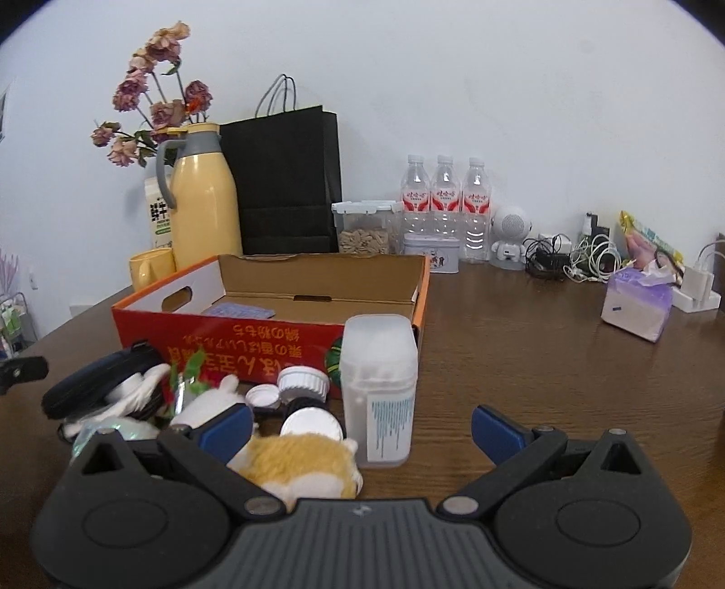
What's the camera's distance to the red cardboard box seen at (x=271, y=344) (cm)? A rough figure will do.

Approximately 26 cm.

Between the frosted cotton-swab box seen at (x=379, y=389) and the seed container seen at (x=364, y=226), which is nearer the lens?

The frosted cotton-swab box is nearer the lens.

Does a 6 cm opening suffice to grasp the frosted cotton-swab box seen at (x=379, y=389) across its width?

Yes.

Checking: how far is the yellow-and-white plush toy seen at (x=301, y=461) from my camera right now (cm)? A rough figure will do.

Its depth is about 15 cm.

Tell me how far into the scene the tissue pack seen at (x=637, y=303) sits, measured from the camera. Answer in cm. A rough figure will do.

It's about 34 cm away.

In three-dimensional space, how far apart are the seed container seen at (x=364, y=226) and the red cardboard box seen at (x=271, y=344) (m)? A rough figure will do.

Roughly 0.40 m.

